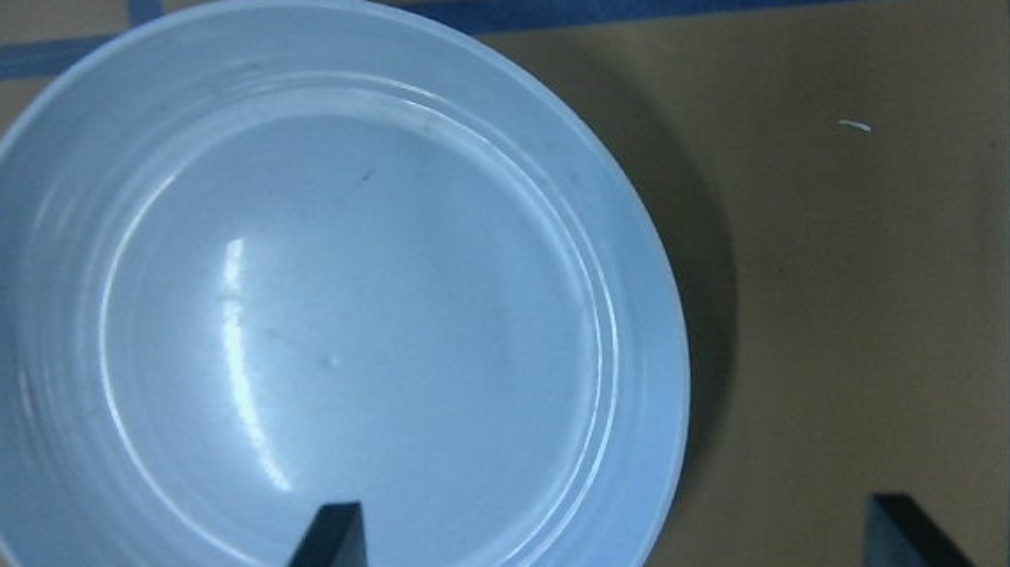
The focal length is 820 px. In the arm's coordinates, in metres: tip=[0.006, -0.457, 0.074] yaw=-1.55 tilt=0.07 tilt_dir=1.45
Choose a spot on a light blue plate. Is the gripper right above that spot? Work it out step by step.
Light blue plate: at (311, 257)
Spot straight below the gripper: (611, 413)
Error right in the image ≈ -0.084 m
Error up in the image ≈ 0.044 m
Image right, in the arm's axes = (cos(yaw), sin(yaw)) = (cos(-1.55), sin(-1.55)) = (0.021, -1.000)
Image up, in the arm's axes = (-sin(yaw), cos(yaw)) = (1.000, 0.021)
Move = error right * image right + error up * image up = -0.084 * (0.021, -1.000) + 0.044 * (1.000, 0.021) = (0.042, 0.085) m
Target = tip + move = (0.006, -0.457) + (0.042, 0.085) = (0.048, -0.372) m
Length of the move = sqrt(0.042^2 + 0.085^2) = 0.095 m
Lined up (within 0.02 m)? 0.095 >= 0.02, so no
